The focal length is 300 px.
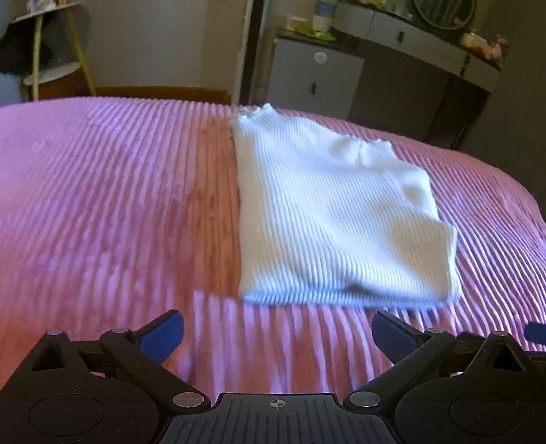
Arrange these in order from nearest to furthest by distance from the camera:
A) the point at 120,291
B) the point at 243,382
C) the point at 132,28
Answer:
the point at 243,382 → the point at 120,291 → the point at 132,28

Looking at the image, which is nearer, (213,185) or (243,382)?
(243,382)

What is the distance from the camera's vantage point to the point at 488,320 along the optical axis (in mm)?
235

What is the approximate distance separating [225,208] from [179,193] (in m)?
0.05

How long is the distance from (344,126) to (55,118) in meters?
0.49

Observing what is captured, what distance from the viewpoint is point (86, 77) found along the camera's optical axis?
145.0cm

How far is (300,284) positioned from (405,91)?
1806 mm

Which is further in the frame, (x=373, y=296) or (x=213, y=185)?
(x=213, y=185)

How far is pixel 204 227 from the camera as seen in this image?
0.27 metres

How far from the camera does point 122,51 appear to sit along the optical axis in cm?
144.5

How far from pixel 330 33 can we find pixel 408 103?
2.286ft

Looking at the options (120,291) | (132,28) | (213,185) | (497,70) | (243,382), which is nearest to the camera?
(243,382)

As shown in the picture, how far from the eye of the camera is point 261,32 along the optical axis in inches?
48.34

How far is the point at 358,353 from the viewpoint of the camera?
201 millimetres

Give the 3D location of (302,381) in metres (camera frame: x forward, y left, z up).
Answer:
(0.181, -0.020, -0.107)

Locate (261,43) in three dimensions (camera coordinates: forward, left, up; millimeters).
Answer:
(1292, 59, 878)

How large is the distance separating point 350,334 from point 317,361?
3.6 centimetres

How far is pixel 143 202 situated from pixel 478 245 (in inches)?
15.41

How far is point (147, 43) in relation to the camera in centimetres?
143.7

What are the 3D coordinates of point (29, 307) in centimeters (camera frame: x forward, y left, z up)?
(17.1, 19.3, -6.4)

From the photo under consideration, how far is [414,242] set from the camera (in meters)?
0.25

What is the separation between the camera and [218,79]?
164.6 centimetres

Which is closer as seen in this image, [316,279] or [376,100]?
[316,279]
